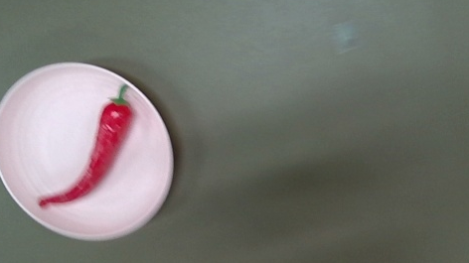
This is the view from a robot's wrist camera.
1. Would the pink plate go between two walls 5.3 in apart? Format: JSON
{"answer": false}
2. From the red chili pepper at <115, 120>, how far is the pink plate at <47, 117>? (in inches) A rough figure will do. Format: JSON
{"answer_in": 3}
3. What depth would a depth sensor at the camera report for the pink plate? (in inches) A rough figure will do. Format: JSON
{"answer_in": 17}
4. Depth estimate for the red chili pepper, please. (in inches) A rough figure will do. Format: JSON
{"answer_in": 16}
